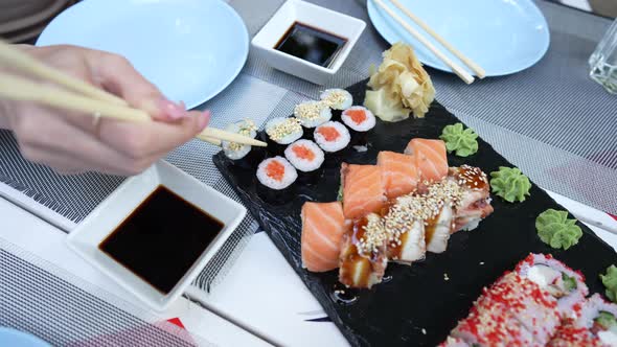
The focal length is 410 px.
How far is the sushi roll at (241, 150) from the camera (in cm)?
30.8
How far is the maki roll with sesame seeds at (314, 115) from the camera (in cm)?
33.0
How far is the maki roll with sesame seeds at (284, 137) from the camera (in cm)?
31.9
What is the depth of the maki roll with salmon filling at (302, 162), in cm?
30.9
